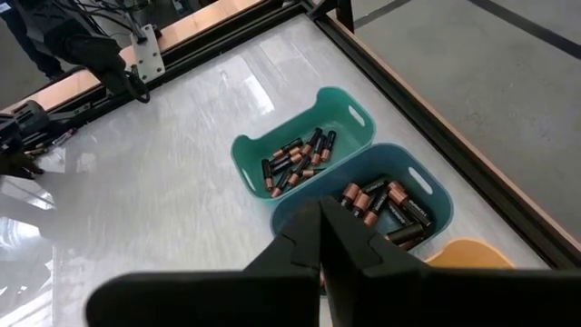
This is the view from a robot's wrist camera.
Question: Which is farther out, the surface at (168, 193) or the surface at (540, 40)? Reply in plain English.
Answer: The surface at (540, 40) is further away.

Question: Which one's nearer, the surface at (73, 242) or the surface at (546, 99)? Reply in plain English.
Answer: The surface at (73, 242).

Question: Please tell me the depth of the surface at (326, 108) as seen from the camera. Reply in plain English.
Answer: Somewhere near 37.7cm.

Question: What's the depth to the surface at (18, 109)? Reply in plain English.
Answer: Close to 48.2cm.

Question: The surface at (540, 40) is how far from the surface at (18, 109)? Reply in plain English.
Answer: Just about 195.2cm.

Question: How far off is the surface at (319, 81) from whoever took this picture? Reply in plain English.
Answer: That's 45.1cm.

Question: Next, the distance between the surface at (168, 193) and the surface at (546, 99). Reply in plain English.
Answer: Straight line: 152.6cm.

